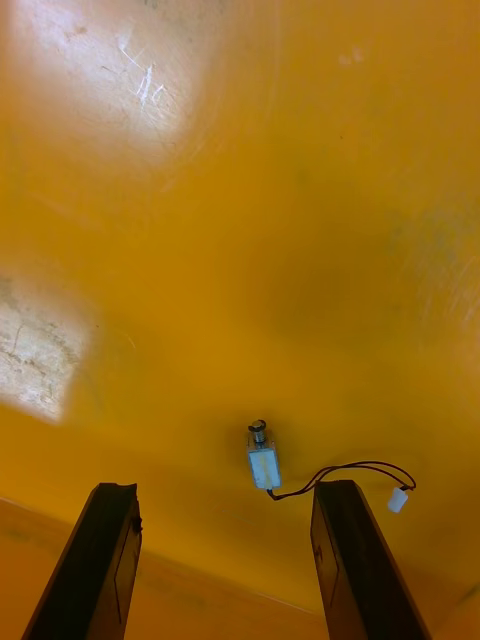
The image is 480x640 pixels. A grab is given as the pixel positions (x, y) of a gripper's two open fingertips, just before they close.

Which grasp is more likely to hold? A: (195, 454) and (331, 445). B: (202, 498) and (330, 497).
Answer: A

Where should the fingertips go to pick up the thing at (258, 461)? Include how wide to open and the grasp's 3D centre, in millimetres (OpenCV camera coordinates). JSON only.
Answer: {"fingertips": [[221, 457], [303, 443]], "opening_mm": 34, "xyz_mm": [13, 56, 158]}

